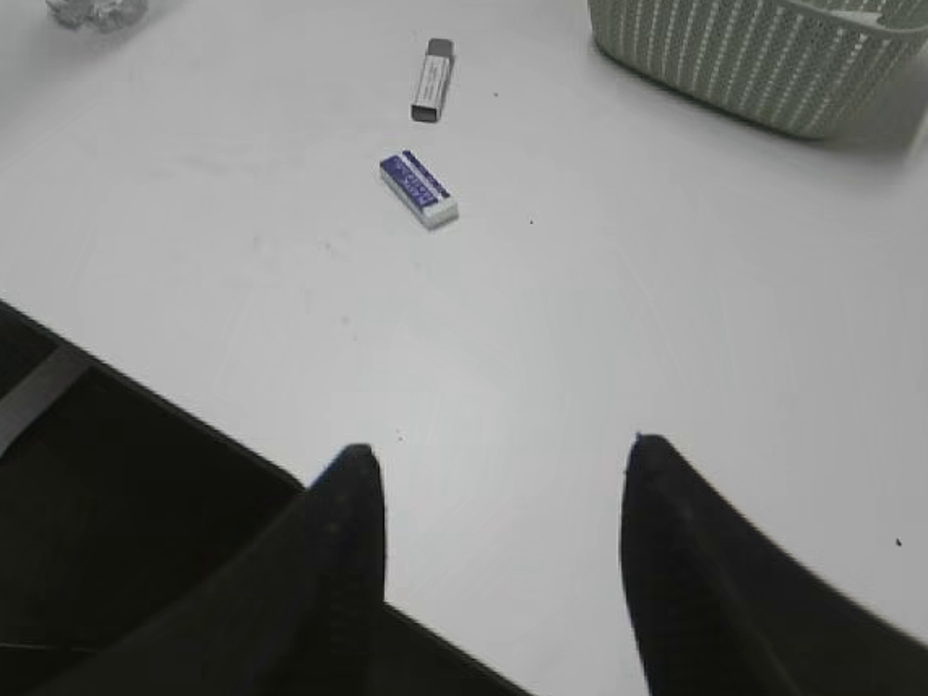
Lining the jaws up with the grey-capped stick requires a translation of 4 centimetres left and 2 centimetres up.
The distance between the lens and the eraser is 42 centimetres.
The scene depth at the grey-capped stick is 47 centimetres.
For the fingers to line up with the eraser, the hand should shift 4 centimetres left.
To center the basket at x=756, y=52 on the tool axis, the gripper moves 14 centimetres right and 3 centimetres up.
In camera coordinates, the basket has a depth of 44 centimetres.
